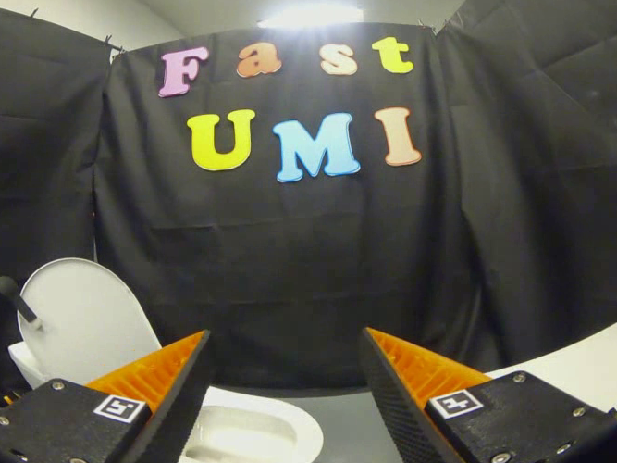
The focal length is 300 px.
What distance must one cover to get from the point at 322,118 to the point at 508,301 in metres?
1.114

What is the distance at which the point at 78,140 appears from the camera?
1083 mm

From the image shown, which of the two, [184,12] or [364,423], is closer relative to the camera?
[364,423]

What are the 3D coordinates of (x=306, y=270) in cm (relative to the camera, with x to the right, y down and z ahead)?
(-0.6, 18.5, 123.2)

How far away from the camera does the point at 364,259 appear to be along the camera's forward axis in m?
1.224

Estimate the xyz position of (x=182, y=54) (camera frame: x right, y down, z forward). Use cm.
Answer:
(-68.8, -111.0, 129.3)

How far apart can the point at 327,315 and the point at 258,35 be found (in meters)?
1.646

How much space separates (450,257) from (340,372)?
2.444 ft

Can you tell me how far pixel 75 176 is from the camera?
1.076 m

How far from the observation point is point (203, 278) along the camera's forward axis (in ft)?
4.094

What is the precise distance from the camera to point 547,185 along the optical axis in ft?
2.241

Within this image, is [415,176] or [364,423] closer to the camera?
[364,423]

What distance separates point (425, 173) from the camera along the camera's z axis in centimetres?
119.4

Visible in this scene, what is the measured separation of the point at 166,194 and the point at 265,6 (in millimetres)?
2644

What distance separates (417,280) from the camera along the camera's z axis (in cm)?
121.2

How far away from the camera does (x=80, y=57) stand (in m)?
1.020

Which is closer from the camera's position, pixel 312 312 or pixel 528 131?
pixel 528 131
